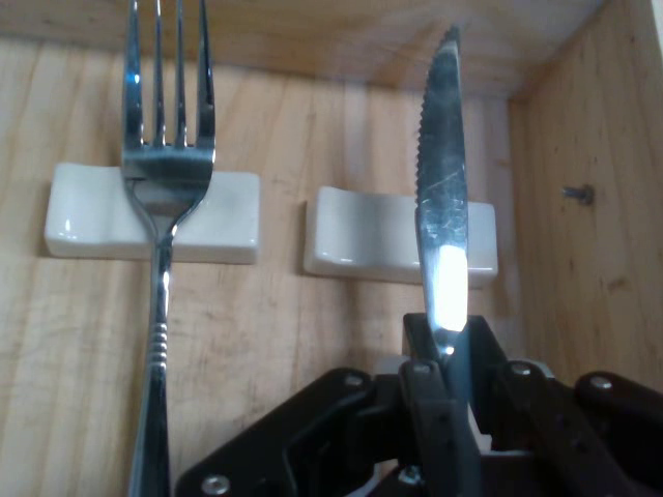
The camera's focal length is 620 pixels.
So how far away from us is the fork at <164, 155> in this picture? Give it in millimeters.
From where the picture was taken, the fork at <164, 155> is about 225mm away.
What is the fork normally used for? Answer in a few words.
Picking up food to eat
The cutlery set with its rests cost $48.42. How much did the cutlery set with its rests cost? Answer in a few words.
$48.42
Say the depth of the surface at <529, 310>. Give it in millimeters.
The scene depth at the surface at <529, 310> is 257mm.
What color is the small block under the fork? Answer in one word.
White
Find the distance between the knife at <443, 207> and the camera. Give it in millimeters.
The estimated depth of the knife at <443, 207> from the camera is 175mm.
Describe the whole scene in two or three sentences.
A metal fork lies across a glossy white rest on a light wooden surface with wooden sides. To its right, a black gripper holds a serrated knife in front of a second white rest. A screw sticks out of the wooden side on the right.
